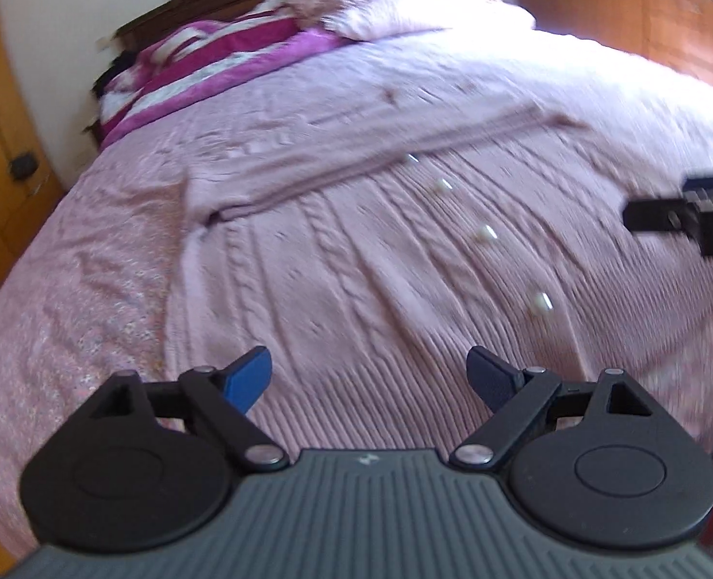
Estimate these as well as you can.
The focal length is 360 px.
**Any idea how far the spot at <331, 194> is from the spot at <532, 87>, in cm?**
40.7 cm

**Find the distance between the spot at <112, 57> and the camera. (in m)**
1.522 m

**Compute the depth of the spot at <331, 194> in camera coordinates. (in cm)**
30.7 cm

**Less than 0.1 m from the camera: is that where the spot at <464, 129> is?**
no

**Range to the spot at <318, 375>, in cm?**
19.0 cm

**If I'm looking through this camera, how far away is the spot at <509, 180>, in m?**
0.275 m

